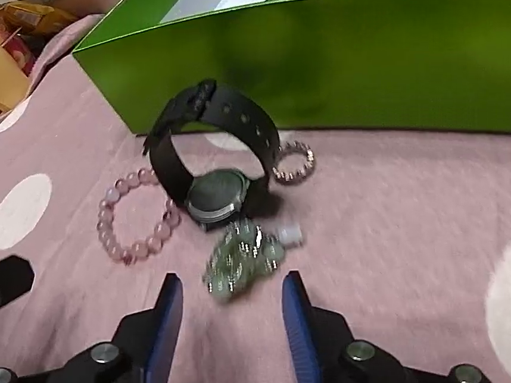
(1) select left or right: which way must the green cardboard box at (357,65) move to be horizontally centred in the image?
A) left
B) right
Solution: A
(2) Looking at this image, is the green beaded jade pendant placed to the right or the left of the green cardboard box at (357,65)?
A) right
B) left
Solution: B
(3) Which way, up or down in the image, would the green cardboard box at (357,65) have to slide to end up at the green beaded jade pendant?
A) up
B) down
Solution: B
